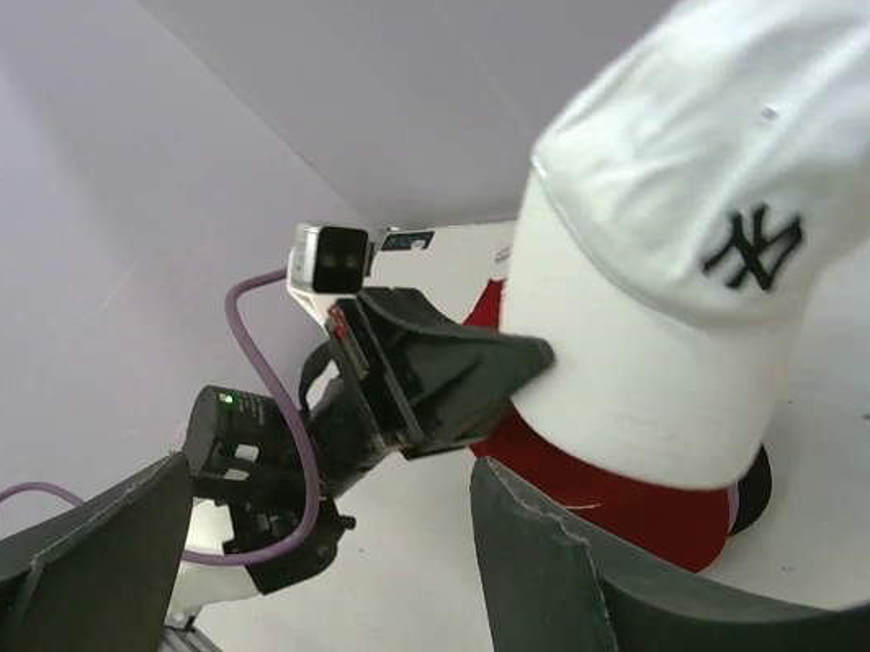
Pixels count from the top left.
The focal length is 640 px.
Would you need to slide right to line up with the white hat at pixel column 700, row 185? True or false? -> True.
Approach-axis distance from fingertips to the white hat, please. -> About 142 millimetres.
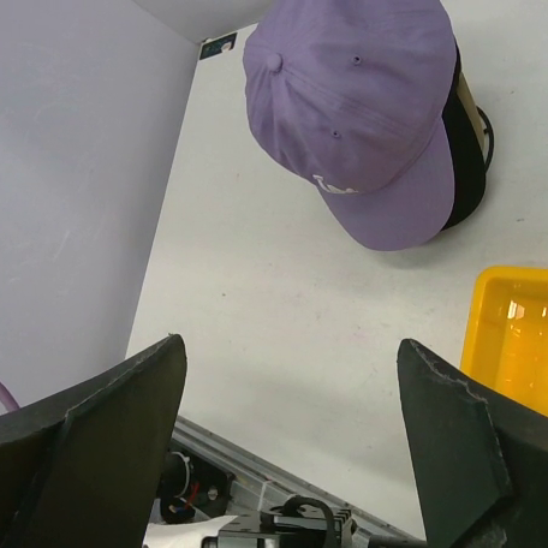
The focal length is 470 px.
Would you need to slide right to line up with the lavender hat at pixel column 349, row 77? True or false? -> True.
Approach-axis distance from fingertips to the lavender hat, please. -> About 275 millimetres.
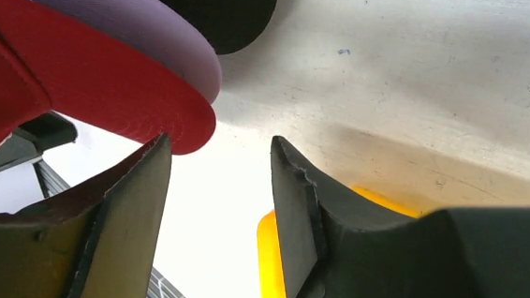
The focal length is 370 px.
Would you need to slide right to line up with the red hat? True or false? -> False.
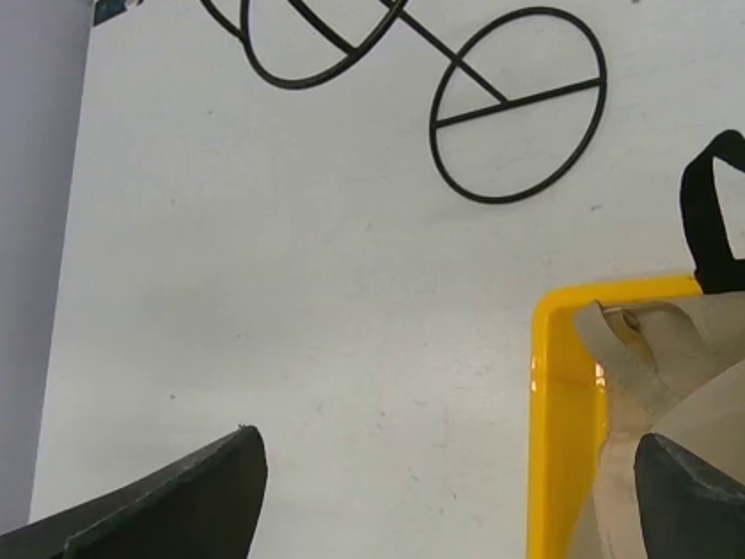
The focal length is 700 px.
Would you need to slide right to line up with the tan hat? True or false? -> True.
